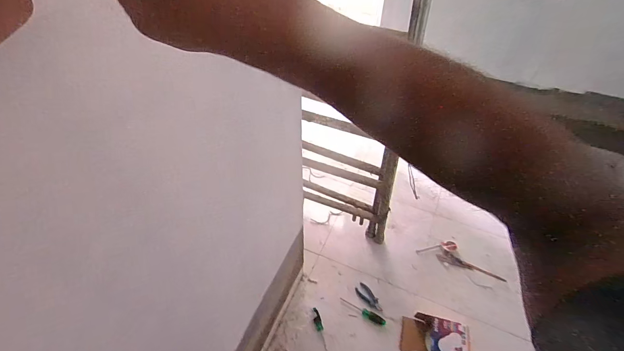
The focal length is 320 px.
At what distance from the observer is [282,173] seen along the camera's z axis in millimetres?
946

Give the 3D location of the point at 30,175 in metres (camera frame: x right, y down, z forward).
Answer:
(-0.323, 0.001, 0.371)

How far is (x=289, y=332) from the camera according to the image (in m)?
1.574

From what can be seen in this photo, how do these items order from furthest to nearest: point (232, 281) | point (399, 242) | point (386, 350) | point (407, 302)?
point (399, 242) > point (407, 302) > point (386, 350) > point (232, 281)

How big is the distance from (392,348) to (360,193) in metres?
1.043

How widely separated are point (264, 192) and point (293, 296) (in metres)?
1.018

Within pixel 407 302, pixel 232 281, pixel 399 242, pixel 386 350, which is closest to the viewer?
pixel 232 281

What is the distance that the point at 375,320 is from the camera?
63.76 inches

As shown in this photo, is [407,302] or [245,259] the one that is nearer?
[245,259]

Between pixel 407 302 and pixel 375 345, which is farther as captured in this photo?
pixel 407 302

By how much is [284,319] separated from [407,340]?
0.602m

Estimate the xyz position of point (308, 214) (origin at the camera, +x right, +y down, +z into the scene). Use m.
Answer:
(-0.020, 0.254, 2.094)

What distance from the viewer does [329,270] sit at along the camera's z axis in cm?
183.7

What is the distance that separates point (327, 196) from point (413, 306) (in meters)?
0.790

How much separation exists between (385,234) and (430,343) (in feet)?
2.116

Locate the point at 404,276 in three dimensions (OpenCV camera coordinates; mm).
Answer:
(558, 613, 1969)

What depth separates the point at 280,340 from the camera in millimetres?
1544

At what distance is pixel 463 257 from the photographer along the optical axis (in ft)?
7.035

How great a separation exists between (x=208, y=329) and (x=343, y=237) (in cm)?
124.3

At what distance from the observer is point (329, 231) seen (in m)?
2.029

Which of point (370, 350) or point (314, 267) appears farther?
point (314, 267)

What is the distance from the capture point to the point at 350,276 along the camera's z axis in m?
1.829

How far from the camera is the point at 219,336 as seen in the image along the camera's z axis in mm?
927
